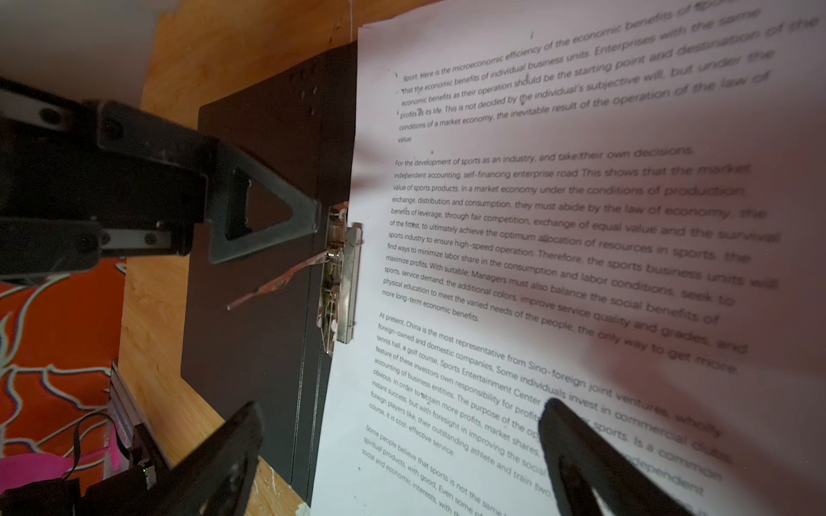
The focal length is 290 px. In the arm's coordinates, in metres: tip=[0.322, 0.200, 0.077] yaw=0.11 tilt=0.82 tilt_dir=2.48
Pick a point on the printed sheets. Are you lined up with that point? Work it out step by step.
Printed sheets: at (558, 224)
Where the gripper would land if lowered straight down: (472, 366)
Offset right in the image ≈ 0.040 m
Offset up in the image ≈ 0.062 m
Image right, in the arm's axes = (cos(yaw), sin(yaw)) = (cos(0.11), sin(0.11)) = (0.994, 0.110)
Image up, in the arm's axes = (-sin(yaw), cos(yaw)) = (-0.110, 0.994)
Move = offset right × image right + offset up × image up = 0.040 × (0.994, 0.110) + 0.062 × (-0.110, 0.994) = (0.033, 0.066) m
Goal = tip + move = (0.322, 0.200) + (0.033, 0.066) = (0.355, 0.266) m
Distance to move = √(0.033² + 0.066²) = 0.074 m
Lined up (within 0.02 m)? 0.074 ≥ 0.02, so no
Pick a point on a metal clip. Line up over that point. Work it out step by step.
Metal clip: at (343, 276)
Where the gripper would land if lowered straight down: (472, 366)
Offset right in the image ≈ -0.085 m
Offset up in the image ≈ 0.041 m
Image right, in the arm's axes = (cos(yaw), sin(yaw)) = (cos(0.11), sin(0.11)) = (0.994, 0.110)
Image up, in the arm's axes = (-sin(yaw), cos(yaw)) = (-0.110, 0.994)
Move = offset right × image right + offset up × image up = -0.085 × (0.994, 0.110) + 0.041 × (-0.110, 0.994) = (-0.089, 0.031) m
Goal = tip + move = (0.322, 0.200) + (-0.089, 0.031) = (0.233, 0.231) m
Distance to move = √((-0.089)² + 0.031²) = 0.094 m
Lined up before moving (within 0.02 m)? 0.094 ≥ 0.02, so no
